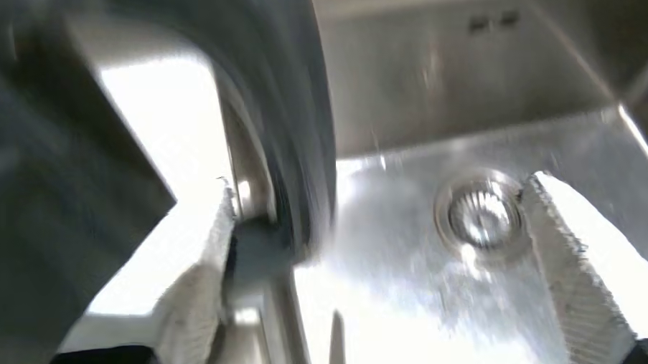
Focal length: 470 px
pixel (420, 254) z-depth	20 inches.
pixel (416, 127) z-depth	21 inches.
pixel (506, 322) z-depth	19 inches.
